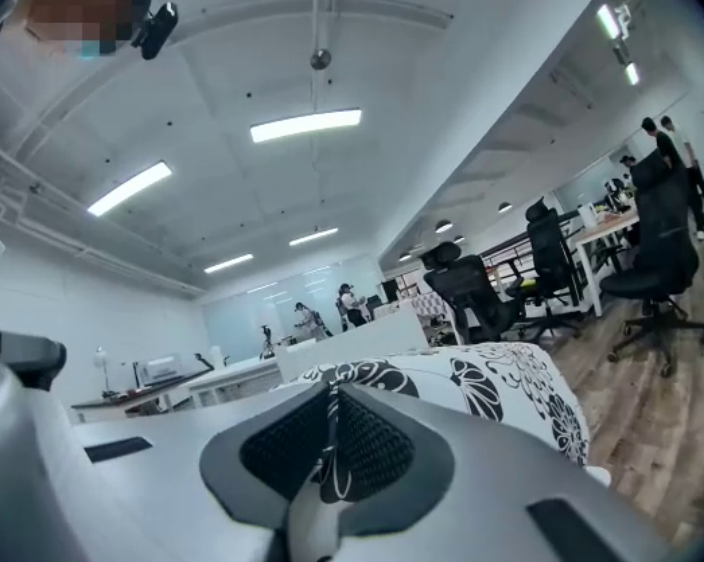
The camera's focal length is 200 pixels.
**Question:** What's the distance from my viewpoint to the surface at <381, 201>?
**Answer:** 4.74 m

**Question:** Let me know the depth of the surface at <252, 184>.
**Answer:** 3.27 m

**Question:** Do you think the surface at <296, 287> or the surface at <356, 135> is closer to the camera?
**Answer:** The surface at <356, 135>

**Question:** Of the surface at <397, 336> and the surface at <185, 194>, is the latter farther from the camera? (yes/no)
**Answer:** Yes

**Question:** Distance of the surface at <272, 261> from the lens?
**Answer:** 5.54 m

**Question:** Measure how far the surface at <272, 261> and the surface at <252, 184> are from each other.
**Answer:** 2.61 m

